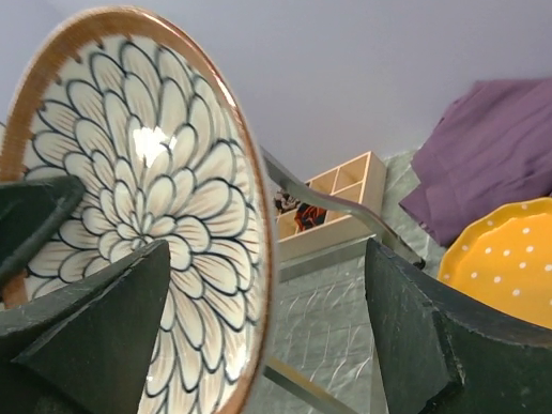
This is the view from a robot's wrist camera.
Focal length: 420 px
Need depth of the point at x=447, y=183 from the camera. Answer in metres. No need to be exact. 0.62 meters.
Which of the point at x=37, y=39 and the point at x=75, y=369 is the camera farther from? The point at x=37, y=39 is the farther one.
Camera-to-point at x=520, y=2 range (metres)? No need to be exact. I'd say 0.54 meters.
